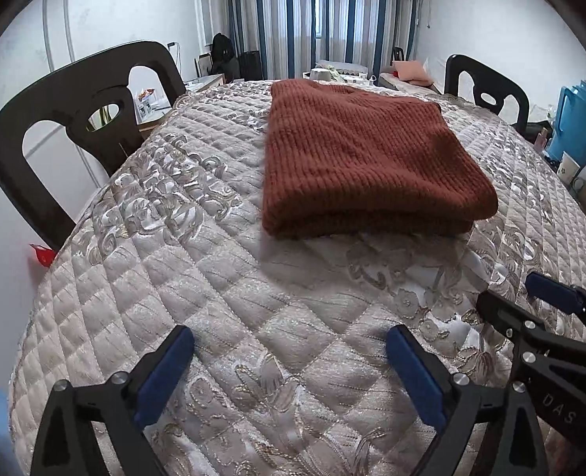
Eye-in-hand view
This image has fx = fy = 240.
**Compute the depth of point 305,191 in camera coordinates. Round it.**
Around 13 centimeters.

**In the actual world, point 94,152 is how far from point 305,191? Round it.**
Around 32 centimeters.

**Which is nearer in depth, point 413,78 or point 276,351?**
Point 276,351.

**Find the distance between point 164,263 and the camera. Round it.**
Around 14 centimeters.

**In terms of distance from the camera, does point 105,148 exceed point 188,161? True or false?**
True.

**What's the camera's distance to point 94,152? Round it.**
Around 24 centimeters.

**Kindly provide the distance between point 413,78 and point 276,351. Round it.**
Around 338 centimeters.

